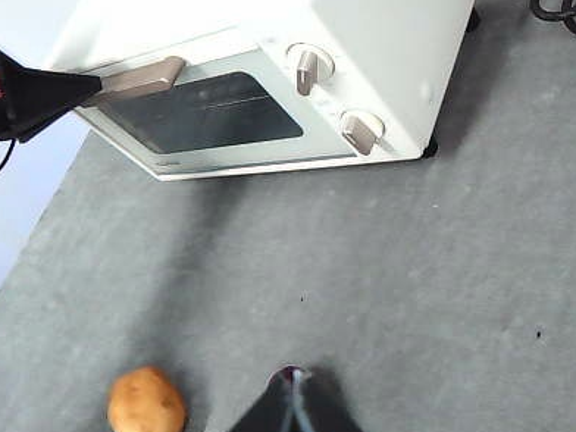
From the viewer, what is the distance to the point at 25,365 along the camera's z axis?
80.2cm

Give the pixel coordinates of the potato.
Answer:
(149, 412)

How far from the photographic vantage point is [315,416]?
0.108 m

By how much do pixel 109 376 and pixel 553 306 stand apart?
0.457 meters

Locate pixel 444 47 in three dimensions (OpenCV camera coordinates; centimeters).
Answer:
(13.0, -14.0, 56.2)

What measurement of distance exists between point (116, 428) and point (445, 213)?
1.102 feet

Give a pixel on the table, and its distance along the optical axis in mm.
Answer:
(435, 296), 502 mm

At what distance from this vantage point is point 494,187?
0.523 m

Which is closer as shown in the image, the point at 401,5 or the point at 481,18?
the point at 401,5

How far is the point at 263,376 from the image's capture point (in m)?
0.564

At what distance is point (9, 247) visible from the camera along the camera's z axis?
1.599 metres

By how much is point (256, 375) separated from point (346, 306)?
0.101m

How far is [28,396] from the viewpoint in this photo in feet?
2.502

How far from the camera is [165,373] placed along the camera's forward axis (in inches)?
25.29

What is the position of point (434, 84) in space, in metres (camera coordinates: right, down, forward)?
(0.120, -0.107, 0.550)

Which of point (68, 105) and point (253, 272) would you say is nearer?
point (68, 105)

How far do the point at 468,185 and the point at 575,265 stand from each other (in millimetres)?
119

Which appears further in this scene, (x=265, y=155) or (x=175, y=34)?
(x=265, y=155)

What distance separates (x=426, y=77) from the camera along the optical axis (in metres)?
0.542
